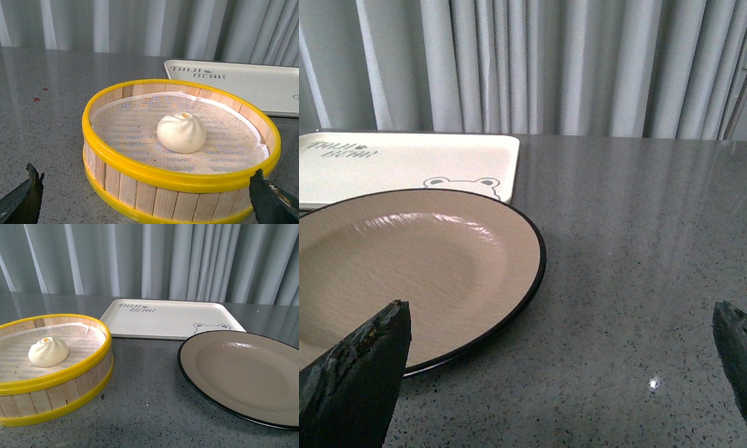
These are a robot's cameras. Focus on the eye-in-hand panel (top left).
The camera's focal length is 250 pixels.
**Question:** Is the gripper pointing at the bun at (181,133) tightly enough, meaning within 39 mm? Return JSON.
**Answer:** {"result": false}

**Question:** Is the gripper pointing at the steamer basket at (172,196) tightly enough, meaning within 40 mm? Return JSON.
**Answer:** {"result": false}

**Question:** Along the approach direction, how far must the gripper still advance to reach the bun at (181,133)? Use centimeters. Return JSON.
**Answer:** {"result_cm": 16.1}

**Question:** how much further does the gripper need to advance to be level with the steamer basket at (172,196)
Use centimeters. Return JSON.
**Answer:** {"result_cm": 7.6}

